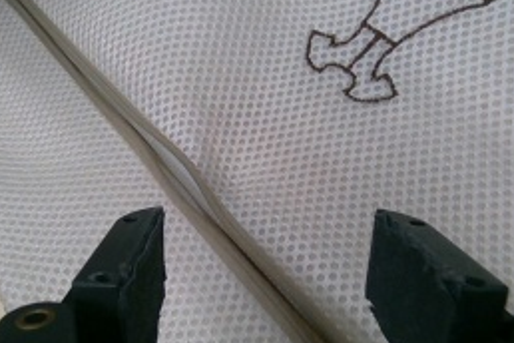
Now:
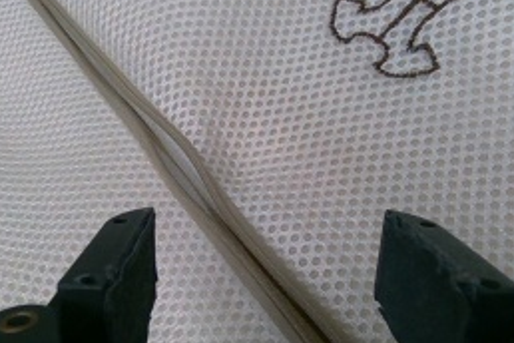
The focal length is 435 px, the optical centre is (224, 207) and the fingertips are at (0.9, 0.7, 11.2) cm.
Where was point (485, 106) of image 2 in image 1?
[435, 127]
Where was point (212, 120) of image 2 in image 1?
[206, 138]
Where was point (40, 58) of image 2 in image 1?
[42, 80]
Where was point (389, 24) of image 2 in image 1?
[355, 57]
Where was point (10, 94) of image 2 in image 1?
[14, 112]
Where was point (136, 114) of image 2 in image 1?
[136, 132]
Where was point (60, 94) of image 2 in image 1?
[63, 113]
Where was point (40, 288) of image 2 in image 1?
[55, 287]
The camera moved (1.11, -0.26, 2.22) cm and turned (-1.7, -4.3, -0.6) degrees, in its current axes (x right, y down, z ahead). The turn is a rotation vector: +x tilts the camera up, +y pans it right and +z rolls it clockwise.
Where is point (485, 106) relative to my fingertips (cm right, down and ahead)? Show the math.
Match in image 1: (435, 127)
Lens distortion: small
With the camera's turn undone = (435, 127) rotated by (1.7, 4.3, 0.6) degrees = (479, 113)
Shift in y = 113 - 106 = 7 px, too small to triangulate
Estimated depth ≈ 13.9 cm
Right of the camera = (x - centre x) × depth / focal length = (485 - 224) × 13.9 / 435 = 8.3 cm
Down from the camera = (y - centre y) × depth / focal length = (106 - 207) × 13.9 / 435 = -3.2 cm
From the fingertips = (right, down, depth) - fingertips = (8.3, -3.2, 13.9) - (0.9, 0.7, 11.2) = (7.4, -3.9, 2.7) cm
Is that point where the fingertips would close? no
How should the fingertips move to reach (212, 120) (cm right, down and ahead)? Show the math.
Match in image 1: (206, 138)
Lens distortion: small
With the camera's turn undone = (206, 138) rotated by (1.7, 4.3, 0.6) degrees = (239, 125)
Shift in x = 239 - 212 = 27 px
Pixels from centre = 239 - 224 = 15 px
Depth = (focal length × move right - pixels from centre × move ahead) / shift = (435 × 1.11 - 15 × 2.22) / 27 = (482.85 - 33.3) / 27 = 449.55 / 27 = 16.7 cm
Right of the camera = (x - centre x) × depth / focal length = (212 - 224) × 16.7 / 435 = -0.5 cm
Down from the camera = (y - centre y) × depth / focal length = (120 - 207) × 16.7 / 435 = -3.3 cm
From the fingertips = (right, down, depth) - fingertips = (-0.5, -3.3, 16.7) - (0.9, 0.7, 11.2) = (-1.4, -4.0, 5.5) cm
Is that point where the fingertips would close? no
